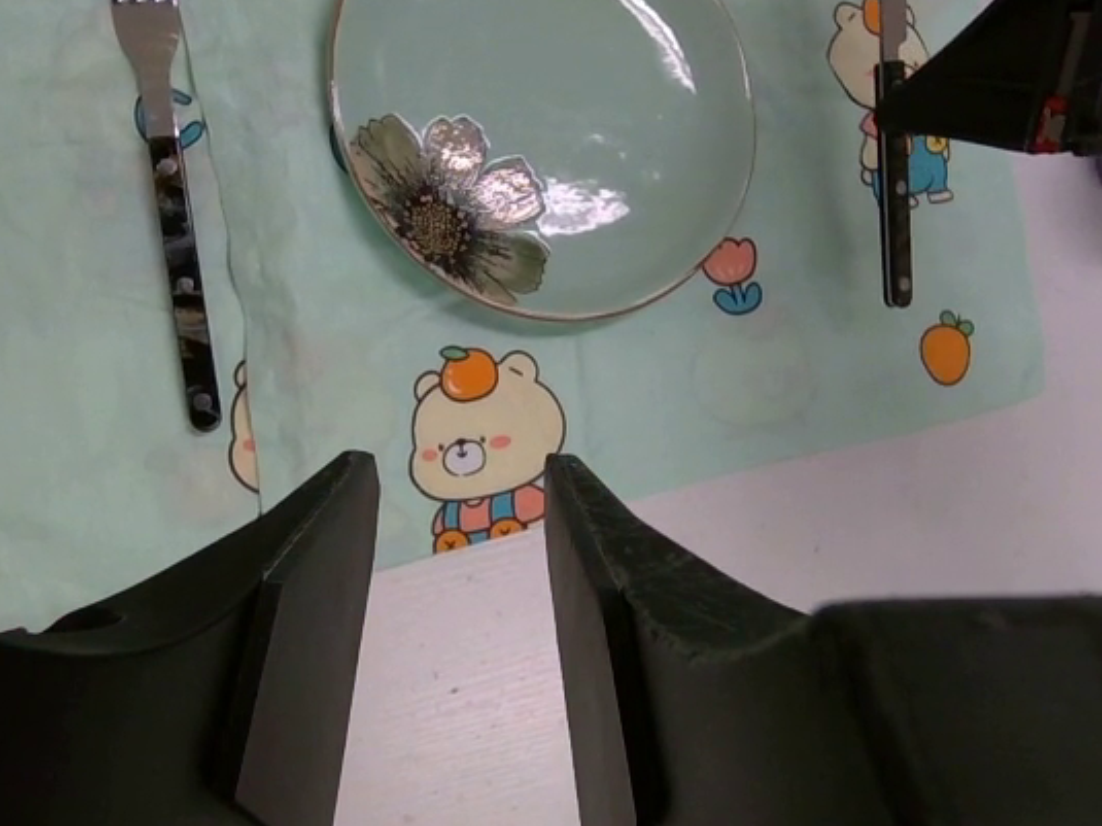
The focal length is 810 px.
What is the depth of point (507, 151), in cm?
36.0
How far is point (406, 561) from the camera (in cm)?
34.2
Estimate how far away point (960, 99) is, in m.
0.337
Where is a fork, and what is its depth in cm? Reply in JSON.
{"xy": [145, 7], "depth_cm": 31.6}
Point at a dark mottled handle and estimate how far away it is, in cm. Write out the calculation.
Pixel: (163, 151)
Opposite edges: (163, 139), (207, 431)
Size in pixels = sqrt((207 - 163)^2 + (431 - 139)^2) = 295 px
Real size: about 11.5 cm
Depth = focal length * real size / size in pixels = 810 * 11.5 / 295 = 31.6 cm
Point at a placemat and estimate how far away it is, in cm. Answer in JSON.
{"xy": [44, 472], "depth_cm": 30.1}
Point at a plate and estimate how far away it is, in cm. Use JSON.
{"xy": [544, 120], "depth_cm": 36.6}
